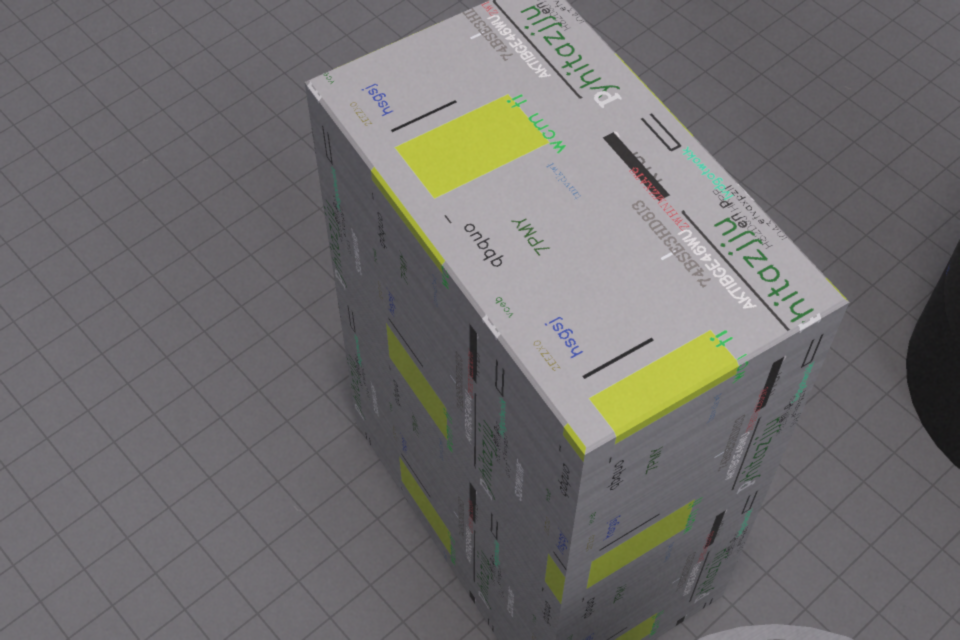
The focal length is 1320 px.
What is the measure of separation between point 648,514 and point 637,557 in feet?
0.075

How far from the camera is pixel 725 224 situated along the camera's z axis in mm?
255

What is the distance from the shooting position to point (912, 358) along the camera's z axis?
407 mm

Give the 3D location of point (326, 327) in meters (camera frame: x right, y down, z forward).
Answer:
(-0.049, 0.002, 0.420)

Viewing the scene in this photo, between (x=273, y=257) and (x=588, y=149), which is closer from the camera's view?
(x=588, y=149)

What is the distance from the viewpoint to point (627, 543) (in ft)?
0.924

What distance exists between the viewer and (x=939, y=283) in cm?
39.1

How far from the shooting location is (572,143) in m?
0.266

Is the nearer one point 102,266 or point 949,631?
point 949,631

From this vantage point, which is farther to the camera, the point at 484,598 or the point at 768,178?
the point at 768,178

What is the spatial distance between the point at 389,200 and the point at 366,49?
239mm

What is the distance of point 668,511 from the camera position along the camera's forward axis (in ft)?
0.922

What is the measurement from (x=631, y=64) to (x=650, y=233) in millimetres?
243

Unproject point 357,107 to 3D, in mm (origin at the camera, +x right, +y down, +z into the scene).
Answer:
(-25, -44, 271)

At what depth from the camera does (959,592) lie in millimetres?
373

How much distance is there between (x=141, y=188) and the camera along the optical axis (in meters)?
0.450

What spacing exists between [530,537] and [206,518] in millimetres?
134
